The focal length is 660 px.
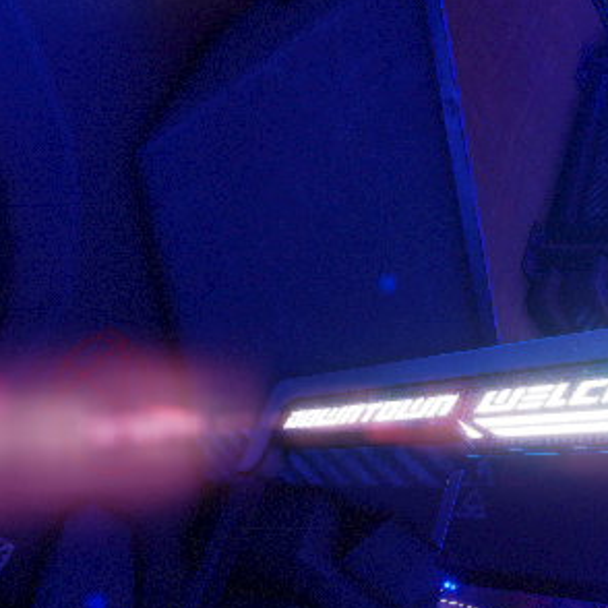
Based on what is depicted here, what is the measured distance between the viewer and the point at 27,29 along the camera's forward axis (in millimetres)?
9166

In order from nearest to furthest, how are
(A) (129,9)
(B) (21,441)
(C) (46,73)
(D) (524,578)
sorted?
(D) (524,578) → (B) (21,441) → (C) (46,73) → (A) (129,9)

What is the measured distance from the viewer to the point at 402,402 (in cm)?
505

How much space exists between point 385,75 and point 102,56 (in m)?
4.85

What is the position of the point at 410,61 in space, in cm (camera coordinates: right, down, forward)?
(95, -215, 667)

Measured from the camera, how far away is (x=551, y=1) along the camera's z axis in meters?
8.11

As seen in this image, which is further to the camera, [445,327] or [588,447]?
[445,327]

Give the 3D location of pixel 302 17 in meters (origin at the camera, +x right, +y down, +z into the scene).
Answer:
(-0.05, -3.04, 7.97)

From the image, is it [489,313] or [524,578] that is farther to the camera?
[489,313]

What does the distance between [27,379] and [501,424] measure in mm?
6008

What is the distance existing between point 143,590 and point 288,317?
14.0 feet

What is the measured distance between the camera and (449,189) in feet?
21.2

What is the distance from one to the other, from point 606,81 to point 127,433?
7132 mm

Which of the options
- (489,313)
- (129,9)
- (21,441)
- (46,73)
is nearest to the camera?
(489,313)

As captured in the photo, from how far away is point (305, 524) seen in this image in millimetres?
7776

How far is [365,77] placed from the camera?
23.1ft

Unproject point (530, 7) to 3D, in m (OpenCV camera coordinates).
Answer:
(2.31, -2.96, 7.69)

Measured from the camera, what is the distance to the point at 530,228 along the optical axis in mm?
6953

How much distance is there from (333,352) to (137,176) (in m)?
4.25

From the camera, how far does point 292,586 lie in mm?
7613

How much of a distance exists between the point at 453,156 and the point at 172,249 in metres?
4.48

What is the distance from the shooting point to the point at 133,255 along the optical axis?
952 centimetres

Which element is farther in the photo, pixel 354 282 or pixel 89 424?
pixel 89 424
